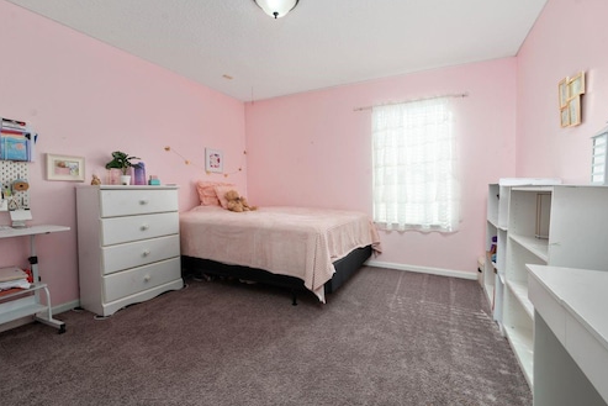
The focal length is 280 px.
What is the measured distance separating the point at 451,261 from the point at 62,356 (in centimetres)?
345

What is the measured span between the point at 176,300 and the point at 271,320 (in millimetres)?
1000

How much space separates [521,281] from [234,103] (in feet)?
12.9

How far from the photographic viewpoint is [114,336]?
1938mm

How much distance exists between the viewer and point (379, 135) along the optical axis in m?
3.36

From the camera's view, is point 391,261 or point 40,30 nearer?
point 40,30

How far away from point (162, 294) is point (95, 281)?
57cm

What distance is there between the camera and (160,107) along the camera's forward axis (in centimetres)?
308

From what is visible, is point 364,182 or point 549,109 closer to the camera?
point 549,109

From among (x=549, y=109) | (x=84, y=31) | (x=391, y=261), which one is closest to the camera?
(x=549, y=109)

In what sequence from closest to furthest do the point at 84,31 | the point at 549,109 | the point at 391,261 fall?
the point at 549,109 < the point at 84,31 < the point at 391,261

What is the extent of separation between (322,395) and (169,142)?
9.62 ft

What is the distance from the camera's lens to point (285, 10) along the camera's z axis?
1906mm

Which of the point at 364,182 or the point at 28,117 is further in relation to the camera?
the point at 364,182

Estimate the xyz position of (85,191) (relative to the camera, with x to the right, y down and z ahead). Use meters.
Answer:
(-1.79, -0.09, 2.31)

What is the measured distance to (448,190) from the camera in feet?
10.0

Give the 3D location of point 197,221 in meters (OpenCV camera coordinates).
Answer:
(-1.08, 0.19, 2.86)

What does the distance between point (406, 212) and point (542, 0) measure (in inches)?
83.1

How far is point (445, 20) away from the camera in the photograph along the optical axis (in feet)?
7.21

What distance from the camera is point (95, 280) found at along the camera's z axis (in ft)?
7.48

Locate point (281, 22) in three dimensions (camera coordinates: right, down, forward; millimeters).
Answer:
(-174, -1461, 2243)

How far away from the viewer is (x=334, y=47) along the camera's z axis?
263 centimetres

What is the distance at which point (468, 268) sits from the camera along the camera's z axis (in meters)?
3.03
